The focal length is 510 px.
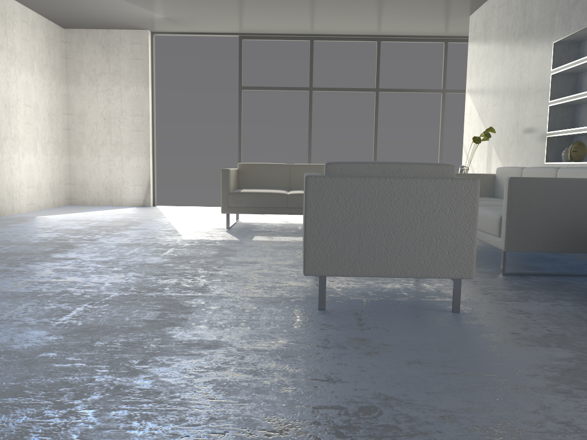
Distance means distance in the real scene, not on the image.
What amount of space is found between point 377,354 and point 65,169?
22.0 feet

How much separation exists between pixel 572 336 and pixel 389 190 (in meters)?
0.90

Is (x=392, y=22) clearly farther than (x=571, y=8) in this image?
Yes

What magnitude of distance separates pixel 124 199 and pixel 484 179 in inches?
198

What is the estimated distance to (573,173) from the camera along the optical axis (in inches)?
132

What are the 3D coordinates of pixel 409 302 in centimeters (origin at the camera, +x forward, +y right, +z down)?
(240, 55, 39)

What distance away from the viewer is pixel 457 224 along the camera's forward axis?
2185 millimetres

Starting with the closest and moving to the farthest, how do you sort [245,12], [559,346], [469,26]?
[559,346] → [245,12] → [469,26]

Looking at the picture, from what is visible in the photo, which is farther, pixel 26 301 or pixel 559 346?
pixel 26 301

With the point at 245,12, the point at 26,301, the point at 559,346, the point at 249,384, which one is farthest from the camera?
the point at 245,12

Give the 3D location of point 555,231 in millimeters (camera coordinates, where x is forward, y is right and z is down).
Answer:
(2975, 1535, 69)

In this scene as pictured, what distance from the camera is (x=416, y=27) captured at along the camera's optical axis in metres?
6.80

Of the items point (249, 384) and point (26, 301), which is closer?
point (249, 384)

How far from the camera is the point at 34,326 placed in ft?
6.41

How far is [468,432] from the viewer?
1.23 m

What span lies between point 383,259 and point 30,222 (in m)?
4.38

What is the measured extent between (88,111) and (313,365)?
264 inches

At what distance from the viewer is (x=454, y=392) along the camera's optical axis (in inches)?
57.1

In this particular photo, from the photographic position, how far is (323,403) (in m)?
1.37

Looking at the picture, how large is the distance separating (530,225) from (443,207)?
3.58 feet

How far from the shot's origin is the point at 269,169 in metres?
5.55

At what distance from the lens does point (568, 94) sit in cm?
417

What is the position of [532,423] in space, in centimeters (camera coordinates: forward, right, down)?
(128, 60, 51)
